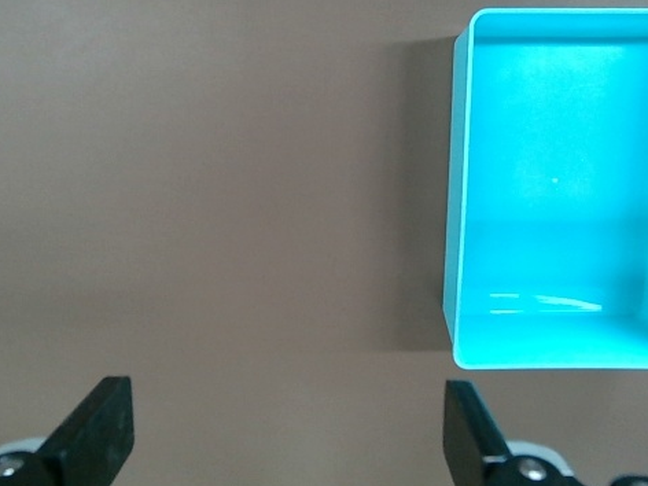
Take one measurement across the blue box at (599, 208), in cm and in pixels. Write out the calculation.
Actual size ≈ 31.9 cm
Edges: (592, 369), (609, 8)
Apparent size = √((609 - 592)² + (369 - 8)²) = 361 px
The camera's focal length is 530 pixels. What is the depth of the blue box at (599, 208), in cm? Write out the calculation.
Distance from the camera = focal length · actual size / apparent size = 530 · 31.9 / 361 = 46.8 cm
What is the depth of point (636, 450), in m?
0.617
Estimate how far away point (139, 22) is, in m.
0.534
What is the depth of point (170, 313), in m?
0.592
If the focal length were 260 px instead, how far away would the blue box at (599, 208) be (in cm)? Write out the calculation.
Distance from the camera = focal length · actual size / apparent size = 260 · 31.9 / 361 = 23.0 cm
